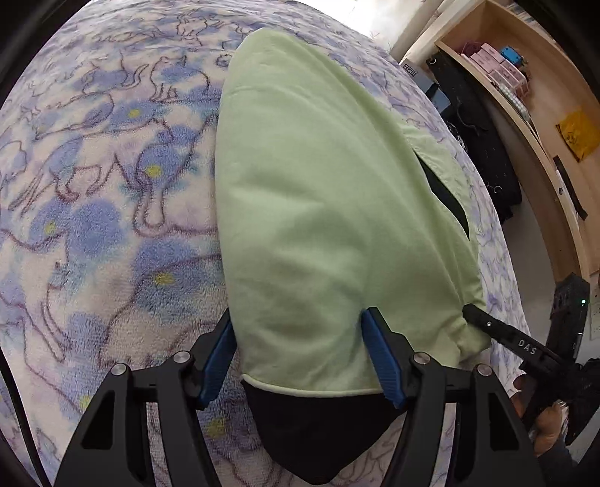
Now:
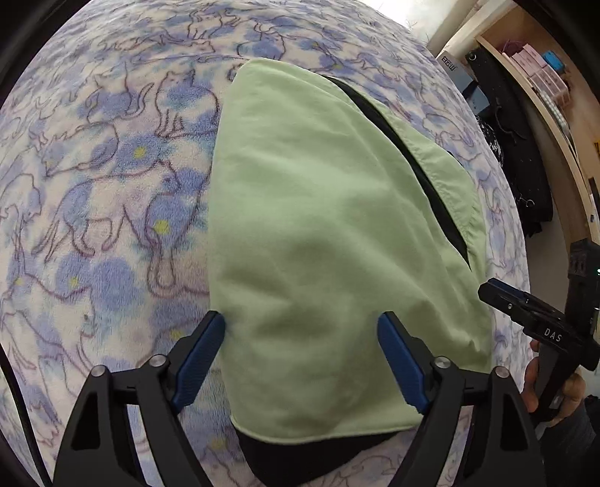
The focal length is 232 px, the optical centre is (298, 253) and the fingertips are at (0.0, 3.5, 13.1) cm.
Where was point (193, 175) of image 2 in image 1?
[187, 131]
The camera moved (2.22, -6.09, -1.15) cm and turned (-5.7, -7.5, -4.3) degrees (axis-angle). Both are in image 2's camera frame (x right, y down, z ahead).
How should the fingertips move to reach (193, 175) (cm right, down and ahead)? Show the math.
In image 1: (187, 131)
Lens distortion: too large to triangulate
Depth by eye ≈ 16.9 cm
Right of the camera ≈ -8.6 cm
Down from the camera ≈ -6.4 cm
Offset = (right, down, depth) - fingertips = (-8.6, -6.4, 16.9) - (0.0, 3.5, 13.1) = (-8.6, -9.9, 3.8) cm
Would the fingertips close on that exact spot? no
